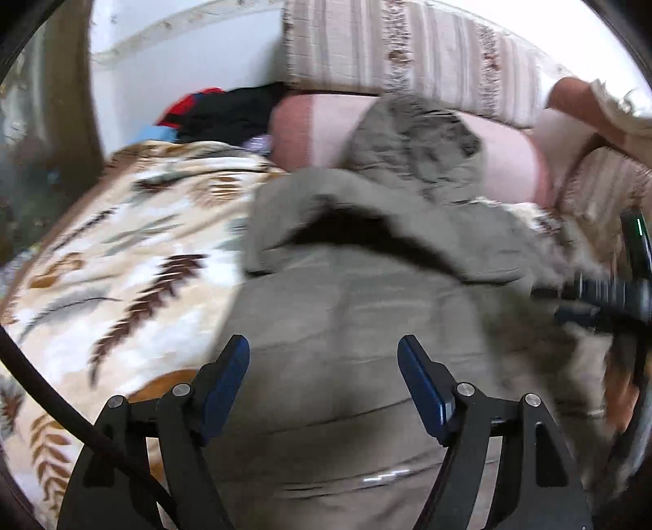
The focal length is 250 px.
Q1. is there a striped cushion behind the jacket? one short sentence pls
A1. Yes, a striped cushion sits behind the jacket.

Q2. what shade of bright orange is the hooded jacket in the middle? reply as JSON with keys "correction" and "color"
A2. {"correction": "the jacket is not bright orange", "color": "grey-olive"}

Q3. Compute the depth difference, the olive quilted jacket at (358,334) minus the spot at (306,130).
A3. -300 millimetres

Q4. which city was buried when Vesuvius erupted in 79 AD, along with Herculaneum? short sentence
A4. Pompeii was buried along with Herculaneum.

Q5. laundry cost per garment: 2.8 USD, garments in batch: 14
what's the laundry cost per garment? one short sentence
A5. The laundry cost is 2.8 USD per garment.

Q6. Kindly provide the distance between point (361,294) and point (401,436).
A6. 134 millimetres

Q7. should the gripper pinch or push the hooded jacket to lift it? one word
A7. Pinch

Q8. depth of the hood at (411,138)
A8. 440 millimetres

